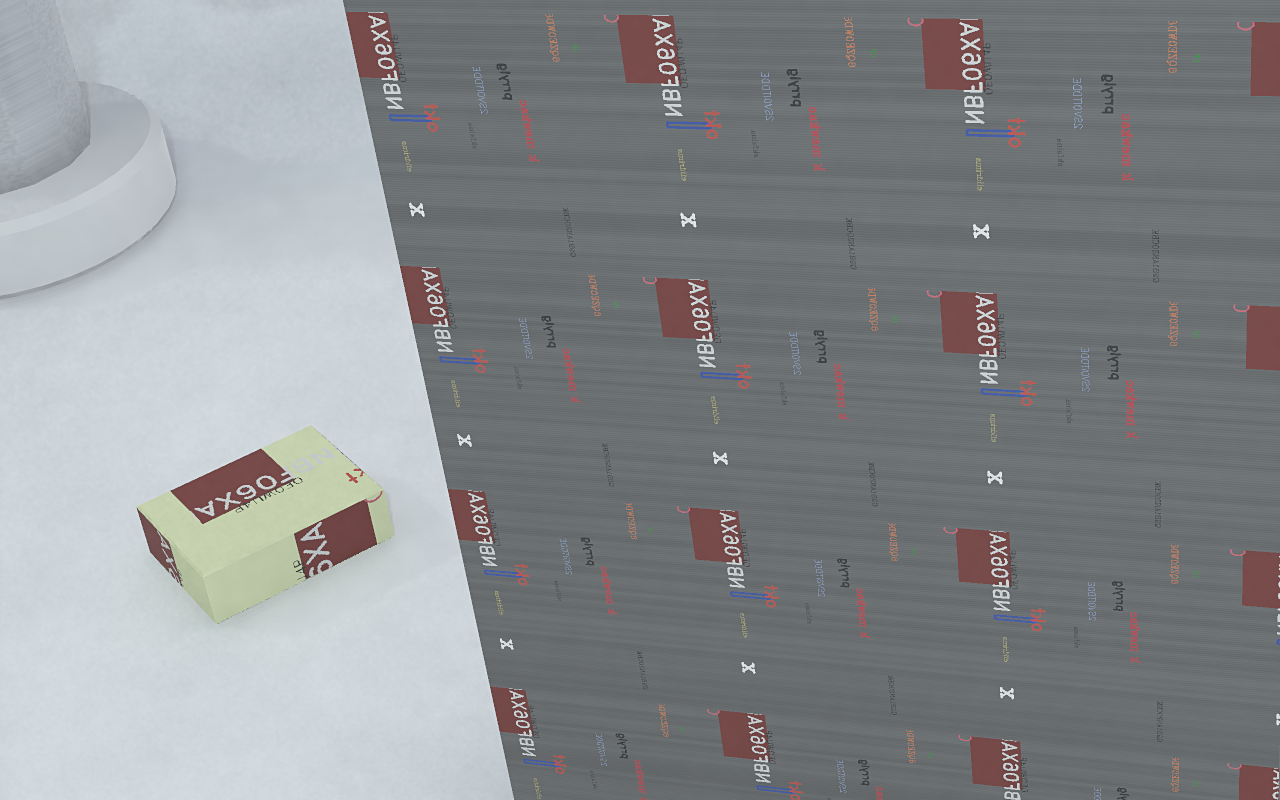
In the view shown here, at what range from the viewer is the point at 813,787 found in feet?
2.116

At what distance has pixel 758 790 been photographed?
0.652 m

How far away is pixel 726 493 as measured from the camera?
595 mm

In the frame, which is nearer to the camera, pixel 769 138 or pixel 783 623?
pixel 769 138

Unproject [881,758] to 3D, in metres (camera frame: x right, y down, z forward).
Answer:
(0.064, 0.095, 0.631)

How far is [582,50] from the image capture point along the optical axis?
0.533 m

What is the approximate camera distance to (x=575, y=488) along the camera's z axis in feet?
1.995

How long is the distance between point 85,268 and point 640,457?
0.480m

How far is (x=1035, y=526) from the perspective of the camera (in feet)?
1.880

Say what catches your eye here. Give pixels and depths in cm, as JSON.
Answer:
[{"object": "box", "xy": [265, 523], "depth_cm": 81.0}]

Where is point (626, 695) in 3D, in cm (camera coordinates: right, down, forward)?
(-0.4, 8.0, 64.5)

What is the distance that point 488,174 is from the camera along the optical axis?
1.837ft

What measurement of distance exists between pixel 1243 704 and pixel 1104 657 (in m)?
0.035

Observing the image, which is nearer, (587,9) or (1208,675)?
(587,9)

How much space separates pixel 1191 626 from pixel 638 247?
6.37 inches

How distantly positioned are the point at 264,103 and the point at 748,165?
63.1 cm

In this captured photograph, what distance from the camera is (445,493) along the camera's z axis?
849 millimetres

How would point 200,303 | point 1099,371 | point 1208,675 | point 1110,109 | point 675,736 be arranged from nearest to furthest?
1. point 1110,109
2. point 1099,371
3. point 1208,675
4. point 675,736
5. point 200,303
